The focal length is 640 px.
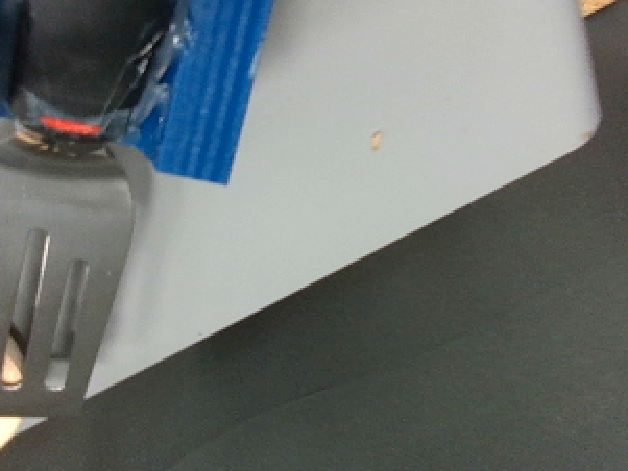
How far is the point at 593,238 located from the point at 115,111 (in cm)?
30.2

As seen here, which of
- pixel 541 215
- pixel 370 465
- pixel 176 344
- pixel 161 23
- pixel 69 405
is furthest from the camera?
pixel 541 215

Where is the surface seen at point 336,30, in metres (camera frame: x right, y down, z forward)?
(0.005, -0.048, 0.149)

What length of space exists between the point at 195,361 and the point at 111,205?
27.3 cm

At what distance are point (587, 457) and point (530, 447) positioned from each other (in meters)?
0.025

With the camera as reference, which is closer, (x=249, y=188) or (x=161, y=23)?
(x=161, y=23)

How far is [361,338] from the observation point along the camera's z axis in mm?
371

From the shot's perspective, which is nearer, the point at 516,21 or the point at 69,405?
the point at 516,21

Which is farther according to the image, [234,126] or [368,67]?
[368,67]

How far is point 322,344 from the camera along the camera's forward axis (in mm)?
379

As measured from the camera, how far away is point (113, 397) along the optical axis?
0.424 m

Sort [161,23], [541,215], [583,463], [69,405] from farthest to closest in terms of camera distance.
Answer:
[541,215] > [583,463] > [69,405] > [161,23]

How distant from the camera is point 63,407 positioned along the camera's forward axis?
195mm

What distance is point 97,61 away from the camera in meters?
0.094

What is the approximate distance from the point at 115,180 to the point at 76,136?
0.040 m

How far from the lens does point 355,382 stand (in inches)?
14.01

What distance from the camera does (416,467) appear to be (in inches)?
12.47

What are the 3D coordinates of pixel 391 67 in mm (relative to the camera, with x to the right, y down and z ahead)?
(19, -42, 160)

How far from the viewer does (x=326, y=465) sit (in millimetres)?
335

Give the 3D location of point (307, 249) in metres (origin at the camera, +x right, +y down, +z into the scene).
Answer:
(-0.002, 0.004, 0.199)

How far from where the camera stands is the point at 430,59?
161mm

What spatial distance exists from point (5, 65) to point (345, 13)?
7.8 centimetres

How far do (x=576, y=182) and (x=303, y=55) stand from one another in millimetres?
268
